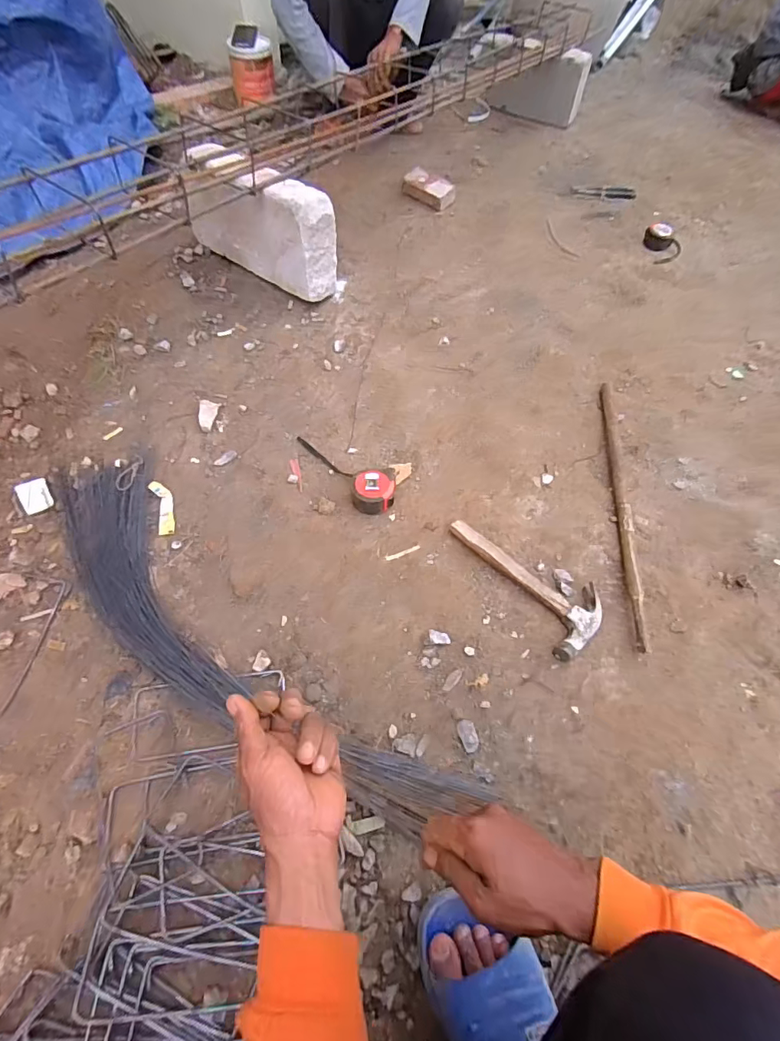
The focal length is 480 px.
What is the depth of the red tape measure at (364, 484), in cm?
85.8
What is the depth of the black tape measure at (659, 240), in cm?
135.1
